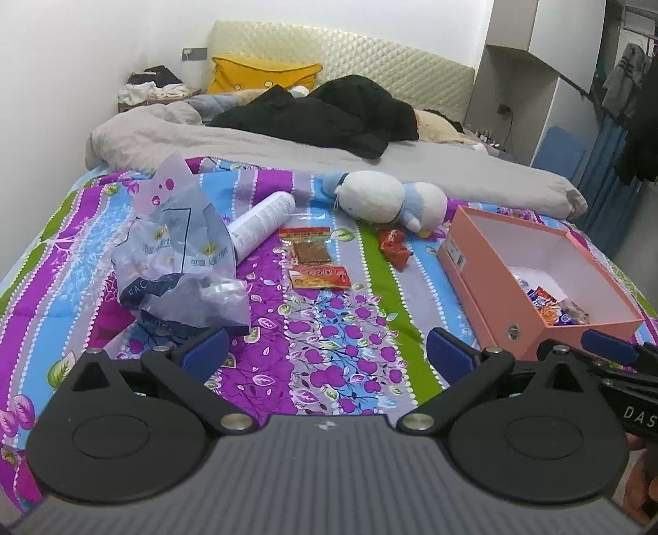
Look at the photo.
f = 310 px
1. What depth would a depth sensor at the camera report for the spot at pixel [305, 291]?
44.6 centimeters
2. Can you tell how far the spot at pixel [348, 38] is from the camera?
158.1 centimeters
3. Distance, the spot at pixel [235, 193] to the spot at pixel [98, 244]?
28.5 centimeters
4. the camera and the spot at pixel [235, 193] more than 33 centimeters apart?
Yes
